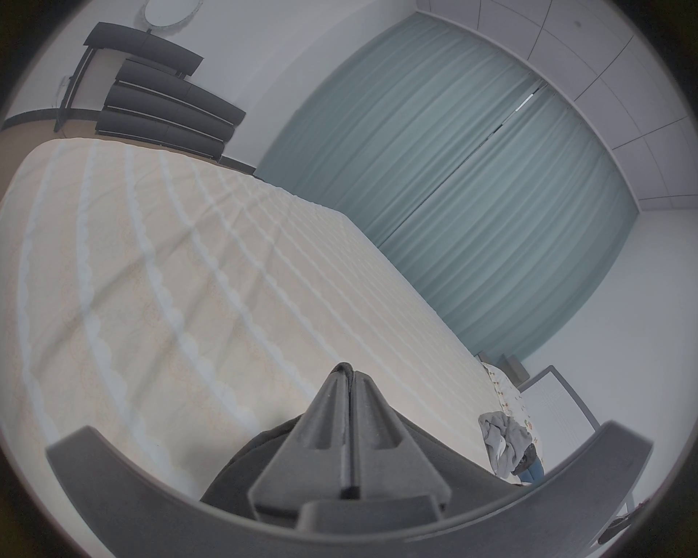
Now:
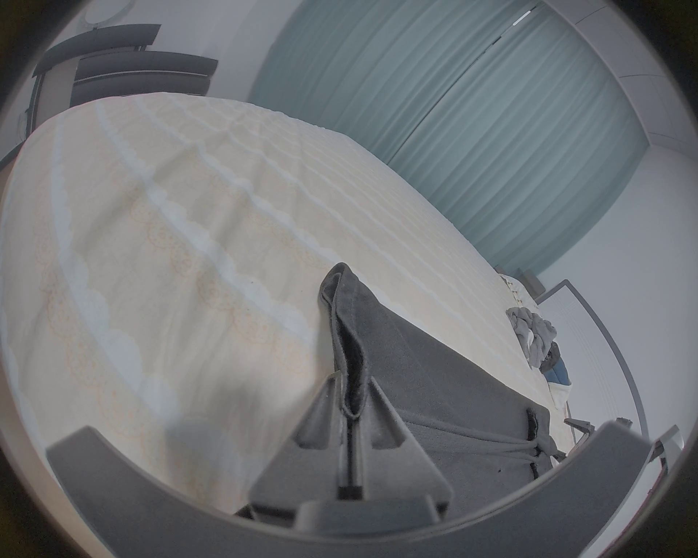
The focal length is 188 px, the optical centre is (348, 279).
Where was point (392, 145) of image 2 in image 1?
[386, 228]
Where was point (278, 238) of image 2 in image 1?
[193, 394]
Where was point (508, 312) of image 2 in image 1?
[481, 419]
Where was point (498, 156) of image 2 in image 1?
[488, 245]
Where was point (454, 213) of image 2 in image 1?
[440, 299]
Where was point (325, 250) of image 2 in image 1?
[243, 407]
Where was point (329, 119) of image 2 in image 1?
[333, 194]
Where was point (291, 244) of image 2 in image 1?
[205, 402]
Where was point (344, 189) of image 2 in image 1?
[303, 304]
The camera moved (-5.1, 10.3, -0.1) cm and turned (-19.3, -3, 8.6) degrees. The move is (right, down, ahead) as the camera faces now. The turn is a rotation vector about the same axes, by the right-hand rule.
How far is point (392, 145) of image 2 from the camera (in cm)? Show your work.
In image 1: (386, 228)
Lens distortion: too large to triangulate
Estimated depth ~ 122.9 cm
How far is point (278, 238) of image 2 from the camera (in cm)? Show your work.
In image 1: (193, 394)
Lens distortion: too large to triangulate
Estimated depth ~ 14.9 cm
